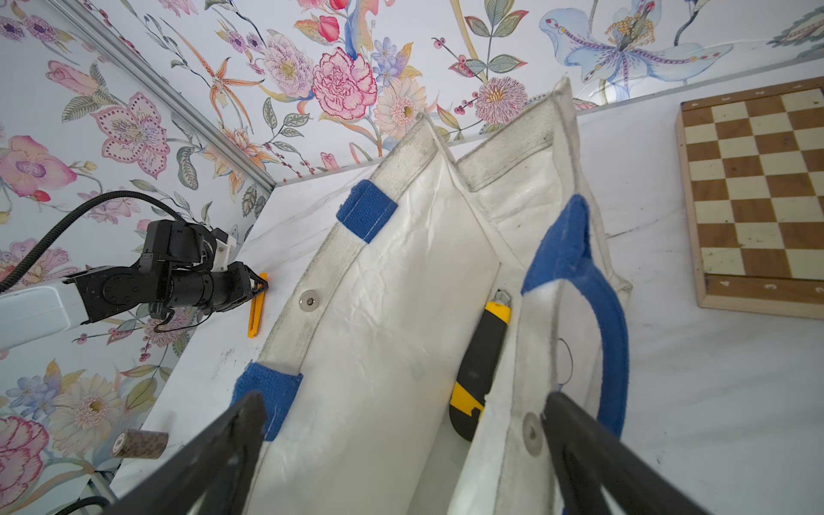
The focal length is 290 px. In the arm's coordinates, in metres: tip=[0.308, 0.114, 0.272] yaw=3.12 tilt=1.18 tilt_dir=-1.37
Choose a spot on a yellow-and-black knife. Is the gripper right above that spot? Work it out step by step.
Yellow-and-black knife: at (479, 360)
Where the gripper would land: (481, 444)
Gap right in the picture ~ -0.028 m
Gap up in the picture ~ 0.088 m
Picture right, in the arm's axes = (cos(yaw), sin(yaw)) = (cos(3.12), sin(3.12)) = (-1.000, 0.022)
Picture up, in the arm's axes = (-sin(yaw), cos(yaw)) = (-0.022, -1.000)
Move = gap right * picture right + gap up * picture up = -0.028 * (-1.000, 0.022) + 0.088 * (-0.022, -1.000) = (0.026, -0.089) m
New position = tip + move = (0.308, 0.114) + (0.026, -0.089) = (0.334, 0.025) m
Length of the move = sqrt(0.026**2 + (-0.089)**2) = 0.093 m
Lined up (within 0.02 m)? 0.093 >= 0.02, so no
